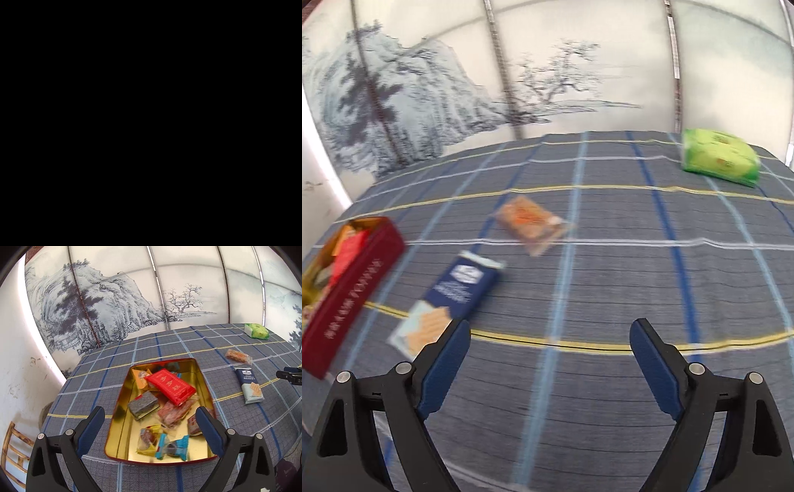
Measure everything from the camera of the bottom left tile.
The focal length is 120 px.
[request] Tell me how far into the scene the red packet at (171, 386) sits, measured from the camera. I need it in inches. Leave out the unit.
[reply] 9.5
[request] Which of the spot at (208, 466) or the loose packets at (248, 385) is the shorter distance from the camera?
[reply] spot at (208, 466)
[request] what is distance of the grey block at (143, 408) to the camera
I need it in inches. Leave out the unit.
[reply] 9.0
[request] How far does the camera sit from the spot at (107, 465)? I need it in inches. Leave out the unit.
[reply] 6.4
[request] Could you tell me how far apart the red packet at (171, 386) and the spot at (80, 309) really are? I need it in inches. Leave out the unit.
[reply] 29.8
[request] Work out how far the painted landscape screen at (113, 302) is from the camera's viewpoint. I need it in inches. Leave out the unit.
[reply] 23.8
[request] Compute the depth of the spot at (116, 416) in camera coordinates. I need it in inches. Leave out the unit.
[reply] 8.1
